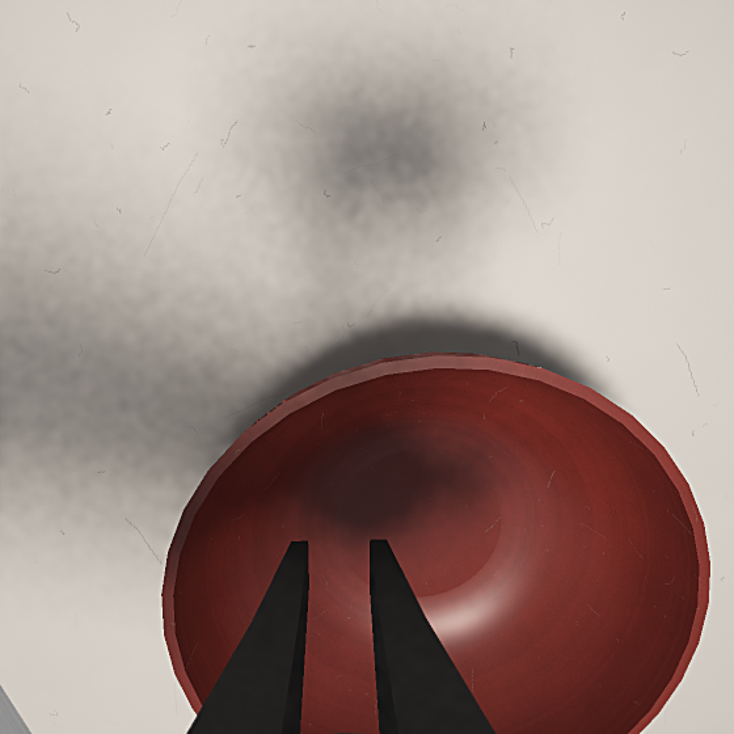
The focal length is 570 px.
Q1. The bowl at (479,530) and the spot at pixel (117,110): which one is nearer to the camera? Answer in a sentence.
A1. The spot at pixel (117,110) is nearer.

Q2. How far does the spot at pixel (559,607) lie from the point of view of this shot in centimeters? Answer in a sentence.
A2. The spot at pixel (559,607) sits about 19.2 centimeters away.

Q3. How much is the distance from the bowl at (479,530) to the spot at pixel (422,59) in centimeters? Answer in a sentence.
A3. It comes to 14.9 centimeters.

